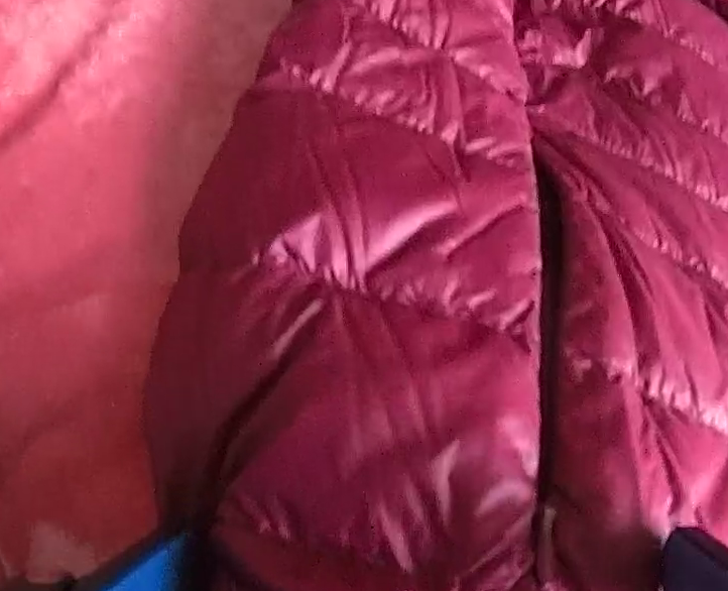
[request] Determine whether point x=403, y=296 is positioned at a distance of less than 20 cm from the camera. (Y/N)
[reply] Y.
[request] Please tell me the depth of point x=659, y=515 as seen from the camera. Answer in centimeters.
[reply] 14.2 cm.
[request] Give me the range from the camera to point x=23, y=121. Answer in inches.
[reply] 7.2 in.
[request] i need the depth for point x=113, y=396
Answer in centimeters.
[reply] 15.8 cm.
